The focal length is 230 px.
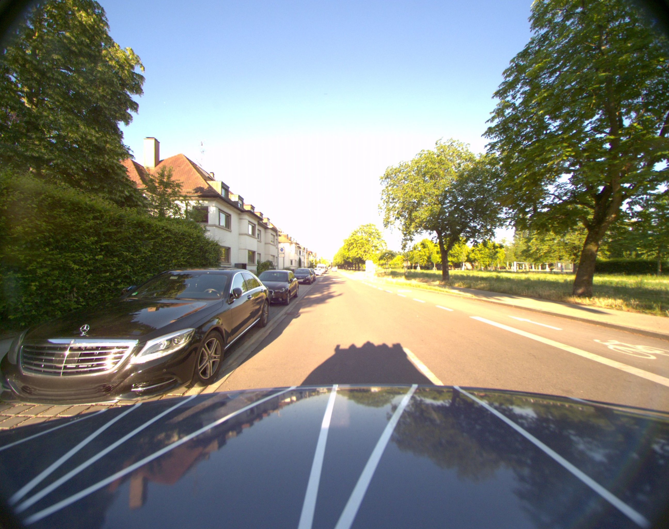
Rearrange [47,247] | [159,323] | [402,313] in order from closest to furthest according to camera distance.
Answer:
1. [159,323]
2. [47,247]
3. [402,313]

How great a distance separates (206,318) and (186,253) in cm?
721

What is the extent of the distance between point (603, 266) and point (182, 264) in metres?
51.9

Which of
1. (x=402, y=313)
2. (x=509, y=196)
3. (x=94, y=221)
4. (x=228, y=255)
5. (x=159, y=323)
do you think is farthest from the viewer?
(x=228, y=255)

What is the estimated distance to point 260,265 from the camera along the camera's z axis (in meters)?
28.0

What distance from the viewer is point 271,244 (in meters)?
33.0

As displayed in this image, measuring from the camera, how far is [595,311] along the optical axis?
734 cm

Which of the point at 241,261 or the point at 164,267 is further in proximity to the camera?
the point at 241,261

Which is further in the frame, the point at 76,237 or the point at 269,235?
the point at 269,235

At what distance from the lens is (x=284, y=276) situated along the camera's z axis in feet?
34.8

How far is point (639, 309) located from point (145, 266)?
597 inches

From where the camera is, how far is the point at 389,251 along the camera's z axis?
39.9 meters

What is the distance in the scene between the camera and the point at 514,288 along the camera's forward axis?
1173 centimetres

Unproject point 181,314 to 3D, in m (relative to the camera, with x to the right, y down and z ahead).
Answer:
(-2.26, 0.69, 3.45)

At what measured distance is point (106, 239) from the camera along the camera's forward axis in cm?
609

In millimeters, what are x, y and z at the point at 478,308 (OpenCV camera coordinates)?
(5253, 1518, 8659)

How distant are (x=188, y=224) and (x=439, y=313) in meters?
12.1

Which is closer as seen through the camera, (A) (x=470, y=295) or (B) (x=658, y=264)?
(A) (x=470, y=295)

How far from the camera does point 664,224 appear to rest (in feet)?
28.2

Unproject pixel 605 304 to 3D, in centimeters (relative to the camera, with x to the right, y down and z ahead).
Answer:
(895, 122, 779)

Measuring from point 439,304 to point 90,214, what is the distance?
11.3 metres

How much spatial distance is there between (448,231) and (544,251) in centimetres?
2254

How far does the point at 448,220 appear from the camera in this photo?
14.1 m
